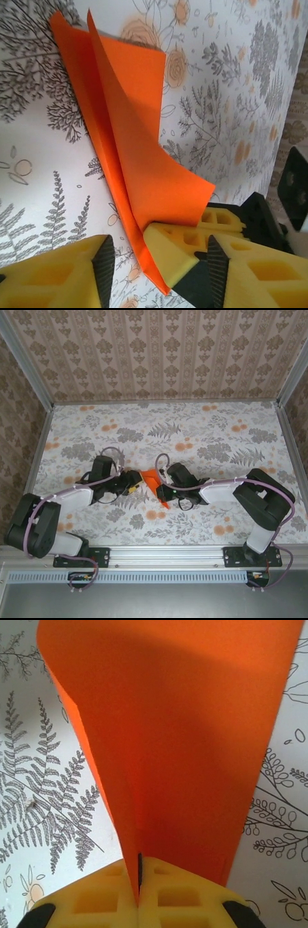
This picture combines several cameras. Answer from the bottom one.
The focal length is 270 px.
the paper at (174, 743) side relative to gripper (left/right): right
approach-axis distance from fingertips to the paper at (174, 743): 3 cm
